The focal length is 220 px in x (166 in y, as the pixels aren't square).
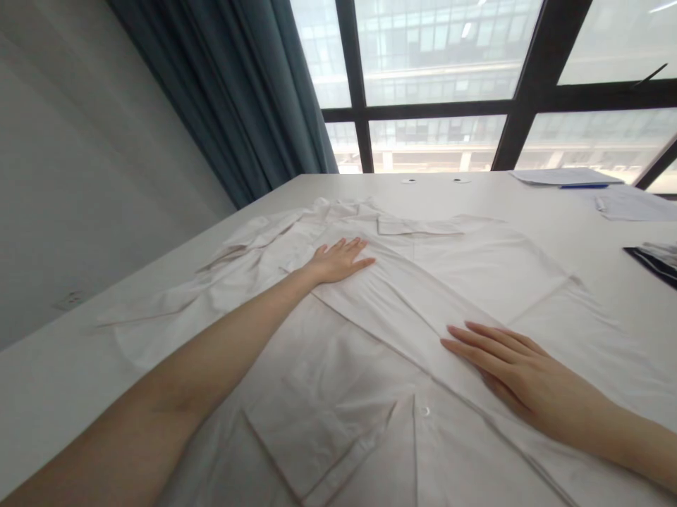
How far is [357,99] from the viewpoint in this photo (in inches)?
42.64

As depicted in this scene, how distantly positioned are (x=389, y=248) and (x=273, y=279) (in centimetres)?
22.2

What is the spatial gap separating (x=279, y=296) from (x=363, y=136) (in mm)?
1295

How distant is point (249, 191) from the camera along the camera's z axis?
1417mm

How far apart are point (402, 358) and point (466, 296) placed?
14.5 cm

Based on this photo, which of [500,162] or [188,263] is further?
[500,162]

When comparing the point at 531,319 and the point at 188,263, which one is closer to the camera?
the point at 531,319

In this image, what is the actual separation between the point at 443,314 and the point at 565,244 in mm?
329

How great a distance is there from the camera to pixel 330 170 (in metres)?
1.246

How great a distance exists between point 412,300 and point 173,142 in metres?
1.451

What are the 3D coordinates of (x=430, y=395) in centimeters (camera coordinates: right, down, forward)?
(9.2, 19.1, 20.7)

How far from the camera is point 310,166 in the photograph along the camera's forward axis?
1225mm

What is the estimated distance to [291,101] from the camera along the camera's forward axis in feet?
3.388

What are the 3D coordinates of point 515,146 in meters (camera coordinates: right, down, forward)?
(0.917, -0.753, 0.974)

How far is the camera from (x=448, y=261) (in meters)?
0.361

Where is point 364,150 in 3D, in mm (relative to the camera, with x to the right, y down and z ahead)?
(155, -774, 1237)

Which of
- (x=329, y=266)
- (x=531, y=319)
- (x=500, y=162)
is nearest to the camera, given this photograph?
(x=531, y=319)

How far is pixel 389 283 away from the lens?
0.346m

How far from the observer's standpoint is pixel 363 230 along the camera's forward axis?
0.503 meters

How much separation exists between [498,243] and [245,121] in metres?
1.326

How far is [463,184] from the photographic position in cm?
70.0

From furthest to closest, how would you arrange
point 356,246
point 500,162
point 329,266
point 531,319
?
point 500,162 > point 356,246 > point 329,266 > point 531,319

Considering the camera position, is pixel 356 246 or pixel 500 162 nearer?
pixel 356 246
